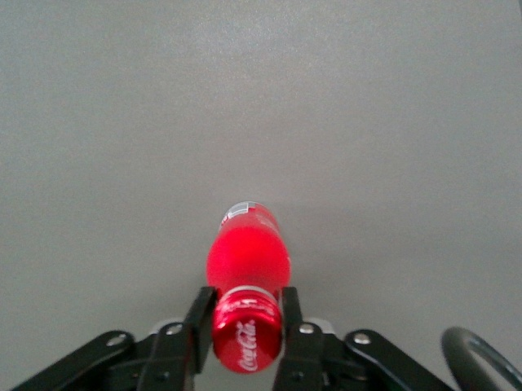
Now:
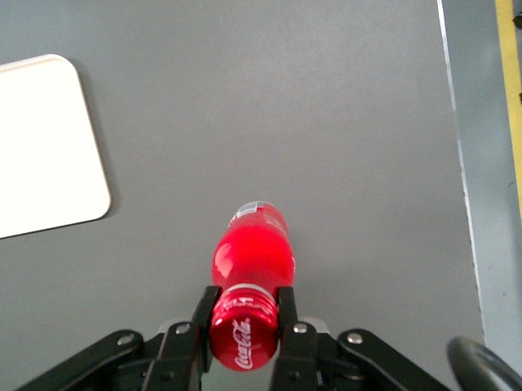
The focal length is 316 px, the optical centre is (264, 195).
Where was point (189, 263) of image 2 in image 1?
[87, 293]
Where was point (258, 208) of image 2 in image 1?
moved
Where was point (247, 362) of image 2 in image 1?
moved
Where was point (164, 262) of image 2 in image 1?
[42, 296]
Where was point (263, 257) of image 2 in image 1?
moved
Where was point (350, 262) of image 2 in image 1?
[363, 266]
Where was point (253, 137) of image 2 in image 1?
[177, 59]
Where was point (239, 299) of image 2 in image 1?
moved
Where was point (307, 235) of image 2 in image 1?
[287, 226]
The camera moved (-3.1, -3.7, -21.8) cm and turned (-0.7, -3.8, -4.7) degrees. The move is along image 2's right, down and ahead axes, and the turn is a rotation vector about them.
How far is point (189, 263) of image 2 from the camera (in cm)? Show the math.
Match in image 1: (87, 293)
Lens distortion: small
With the camera's turn undone = (87, 293) rotated by (0.7, 3.8, 4.7) degrees = (107, 272)
Parallax in x = 107 - 189 = -82 px
Pixels from centre = 107 - 264 = -157 px
Depth = (focal length * move right - pixels from centre * move ahead) / parallax = (316 * (-3.1) - (-157) * (-21.8)) / (-82) = (-979.6 - 3422.6) / (-82) = -4402.2 / (-82) = 53.7 cm
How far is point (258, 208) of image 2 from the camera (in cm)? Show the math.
Match in image 1: it moved, so can't triangulate
Depth ≈ 24.3 cm
